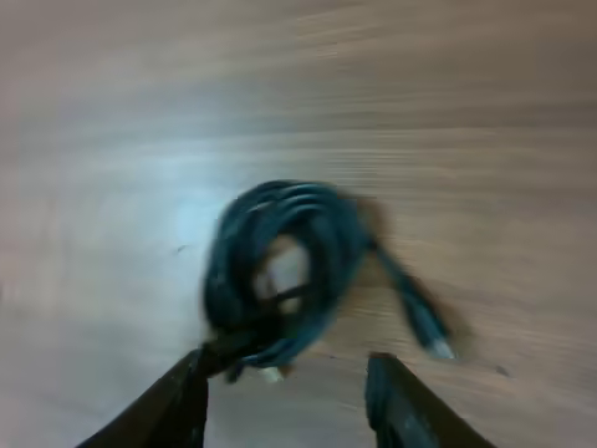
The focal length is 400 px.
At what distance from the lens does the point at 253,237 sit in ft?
0.895

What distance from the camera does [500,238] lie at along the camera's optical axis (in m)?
0.223

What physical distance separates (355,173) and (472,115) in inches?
3.05

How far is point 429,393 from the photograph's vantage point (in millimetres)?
72

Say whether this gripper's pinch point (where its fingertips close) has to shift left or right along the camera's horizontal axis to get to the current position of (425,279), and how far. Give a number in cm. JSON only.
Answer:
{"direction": "right", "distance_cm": 7.5}

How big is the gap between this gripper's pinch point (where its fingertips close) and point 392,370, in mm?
25

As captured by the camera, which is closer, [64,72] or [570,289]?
[570,289]

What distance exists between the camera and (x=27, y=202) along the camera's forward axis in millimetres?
394

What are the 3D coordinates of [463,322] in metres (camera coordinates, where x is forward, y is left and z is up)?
(0.223, -0.091, -0.055)

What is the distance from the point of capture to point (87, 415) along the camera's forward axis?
316mm

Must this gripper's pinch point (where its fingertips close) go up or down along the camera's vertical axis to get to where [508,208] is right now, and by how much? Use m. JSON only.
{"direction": "up", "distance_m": 0.043}

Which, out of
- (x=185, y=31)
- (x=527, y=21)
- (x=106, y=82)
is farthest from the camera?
(x=106, y=82)

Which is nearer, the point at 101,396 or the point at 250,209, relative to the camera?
the point at 250,209

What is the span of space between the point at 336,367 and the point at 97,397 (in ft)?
0.660

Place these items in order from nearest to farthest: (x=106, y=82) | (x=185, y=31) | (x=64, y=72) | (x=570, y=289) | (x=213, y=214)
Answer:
(x=570, y=289) < (x=213, y=214) < (x=185, y=31) < (x=106, y=82) < (x=64, y=72)

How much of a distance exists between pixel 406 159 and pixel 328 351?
12.8cm

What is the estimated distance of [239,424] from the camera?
26.4 centimetres

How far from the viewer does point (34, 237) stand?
1.247 ft

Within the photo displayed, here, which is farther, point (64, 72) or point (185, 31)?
point (64, 72)

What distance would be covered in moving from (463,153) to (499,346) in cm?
11.0

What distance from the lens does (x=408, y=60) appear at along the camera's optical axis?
0.262m

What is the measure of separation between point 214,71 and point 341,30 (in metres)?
0.108

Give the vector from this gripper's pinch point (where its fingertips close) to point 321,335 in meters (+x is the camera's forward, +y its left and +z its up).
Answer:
(0.158, -0.016, -0.035)

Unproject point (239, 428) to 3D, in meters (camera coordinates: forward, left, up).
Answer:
(0.264, 0.039, -0.135)

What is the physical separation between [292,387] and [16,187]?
0.352 meters

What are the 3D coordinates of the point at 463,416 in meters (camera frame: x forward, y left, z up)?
(0.215, -0.088, -0.103)

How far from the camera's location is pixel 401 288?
0.239 m
